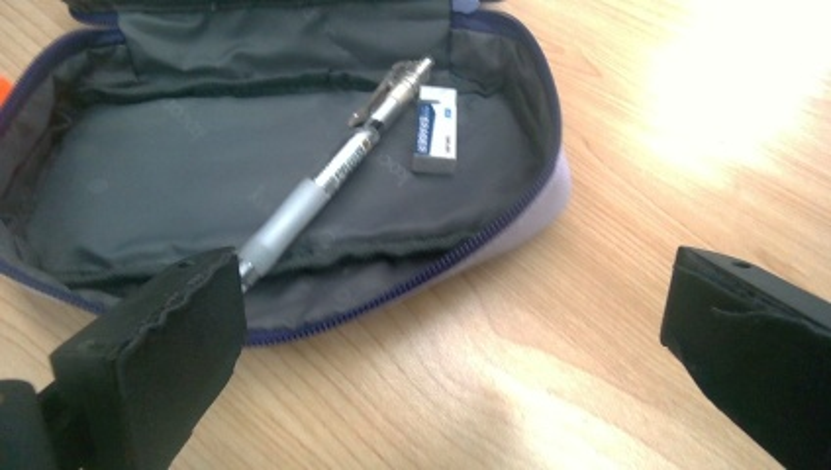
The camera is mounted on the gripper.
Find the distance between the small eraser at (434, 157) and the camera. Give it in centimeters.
18 centimeters.
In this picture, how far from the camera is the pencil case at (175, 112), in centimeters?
19 centimeters.
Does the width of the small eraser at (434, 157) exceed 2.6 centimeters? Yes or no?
No.
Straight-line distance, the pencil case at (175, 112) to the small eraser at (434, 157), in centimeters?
12 centimeters.
